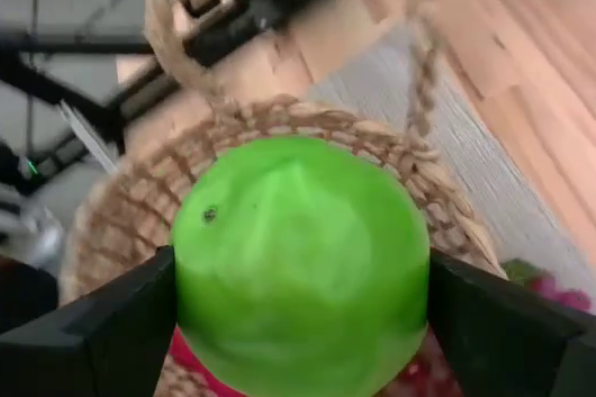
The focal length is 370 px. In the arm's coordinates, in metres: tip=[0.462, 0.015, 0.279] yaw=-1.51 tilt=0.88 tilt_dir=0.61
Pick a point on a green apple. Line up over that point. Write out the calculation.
Green apple: at (300, 270)
Going straight down, the gripper lands at: (306, 260)
Offset right in the picture ≈ 0.013 m
Offset up in the picture ≈ -0.008 m
Picture right, in the arm's axes = (cos(yaw), sin(yaw)) = (cos(-1.51), sin(-1.51)) = (0.061, -0.998)
Picture up, in the arm's axes = (-sin(yaw), cos(yaw)) = (0.998, 0.061)
Move = offset right · picture right + offset up · picture up = 0.013 · (0.061, -0.998) + (-0.008) · (0.998, 0.061) = (-0.007, -0.013) m
Target = tip + move = (0.462, 0.015) + (-0.007, -0.013) = (0.455, 0.002) m
Length of the move = √((-0.007)² + (-0.013)²) = 0.015 m
Lined up before the move (within 0.02 m)? 0.015 < 0.02, so yes
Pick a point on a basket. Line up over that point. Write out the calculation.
Basket: at (452, 208)
Going straight down, the gripper lands at: (306, 260)
Offset right in the picture ≈ 0.034 m
Offset up in the picture ≈ 0.037 m
Picture right, in the arm's axes = (cos(yaw), sin(yaw)) = (cos(-1.51), sin(-1.51)) = (0.061, -0.998)
Picture up, in the arm's axes = (-sin(yaw), cos(yaw)) = (0.998, 0.061)
Move = offset right · picture right + offset up · picture up = 0.034 · (0.061, -0.998) + 0.037 · (0.998, 0.061) = (0.039, -0.032) m
Target = tip + move = (0.462, 0.015) + (0.039, -0.032) = (0.501, -0.017) m
Length of the move = √(0.039² + (-0.032)²) = 0.050 m
Lined up before the move (within 0.02 m)? 0.050 ≥ 0.02, so no
